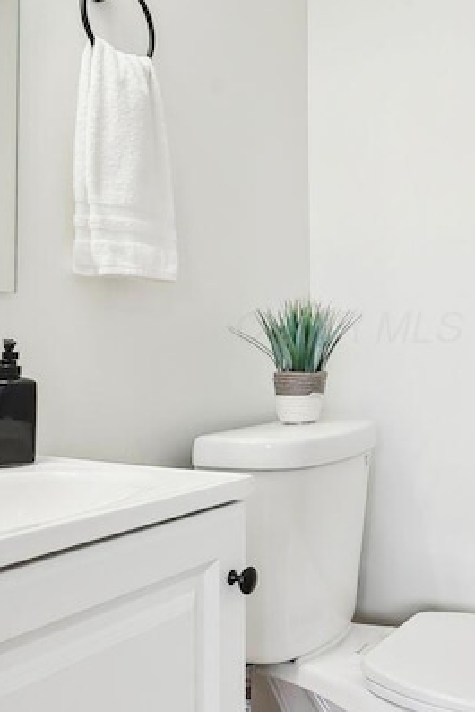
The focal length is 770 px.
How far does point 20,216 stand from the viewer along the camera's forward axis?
1241 mm

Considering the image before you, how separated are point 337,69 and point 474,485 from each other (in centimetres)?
105

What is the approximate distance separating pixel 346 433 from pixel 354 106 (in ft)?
2.72

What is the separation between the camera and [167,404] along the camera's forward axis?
1500 mm

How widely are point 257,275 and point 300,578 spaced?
669mm

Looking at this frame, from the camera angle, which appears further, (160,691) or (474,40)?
(474,40)

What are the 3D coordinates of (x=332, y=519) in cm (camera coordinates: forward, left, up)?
(148, -19, -31)

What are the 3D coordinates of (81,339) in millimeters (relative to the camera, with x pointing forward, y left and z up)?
(1338, 252, 30)

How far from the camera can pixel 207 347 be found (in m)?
1.60

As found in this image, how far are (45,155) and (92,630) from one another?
31.7 inches

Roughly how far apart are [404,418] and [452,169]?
578 millimetres

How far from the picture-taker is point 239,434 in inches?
57.7

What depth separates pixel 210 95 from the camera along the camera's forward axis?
1.61m

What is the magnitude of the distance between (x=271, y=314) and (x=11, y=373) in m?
0.75

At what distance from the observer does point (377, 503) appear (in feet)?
5.88

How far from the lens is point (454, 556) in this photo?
1675 mm

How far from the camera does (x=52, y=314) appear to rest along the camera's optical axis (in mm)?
1291

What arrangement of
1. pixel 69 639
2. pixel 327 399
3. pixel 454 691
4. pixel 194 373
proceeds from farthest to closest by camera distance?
pixel 327 399, pixel 194 373, pixel 454 691, pixel 69 639

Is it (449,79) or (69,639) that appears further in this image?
(449,79)

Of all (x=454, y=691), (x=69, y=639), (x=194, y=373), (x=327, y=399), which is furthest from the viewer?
(x=327, y=399)

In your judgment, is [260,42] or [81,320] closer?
[81,320]

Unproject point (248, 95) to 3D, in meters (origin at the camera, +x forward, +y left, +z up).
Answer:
(1.71, -0.03, 0.58)

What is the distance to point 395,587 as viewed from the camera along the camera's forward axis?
1760 mm
